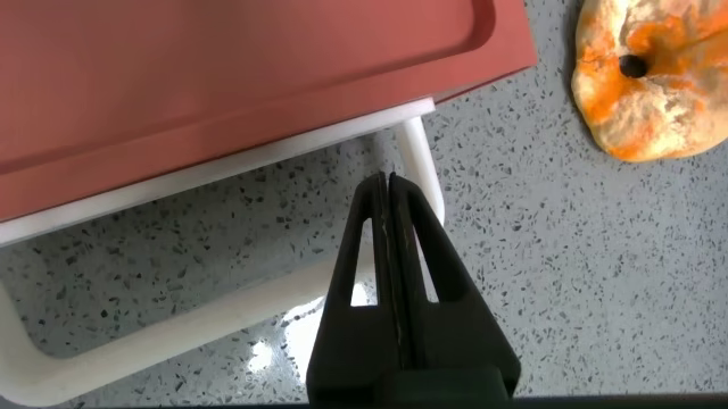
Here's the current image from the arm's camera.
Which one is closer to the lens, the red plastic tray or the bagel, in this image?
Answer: the red plastic tray
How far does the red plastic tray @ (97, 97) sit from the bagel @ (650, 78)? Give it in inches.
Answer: 9.8 inches
